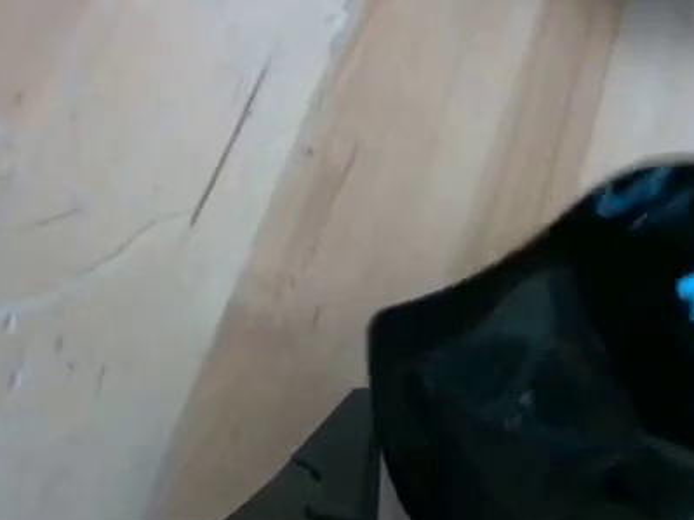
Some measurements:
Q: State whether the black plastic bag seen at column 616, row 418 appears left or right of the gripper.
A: right
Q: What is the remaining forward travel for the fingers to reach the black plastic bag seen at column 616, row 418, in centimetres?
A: approximately 1.3 cm
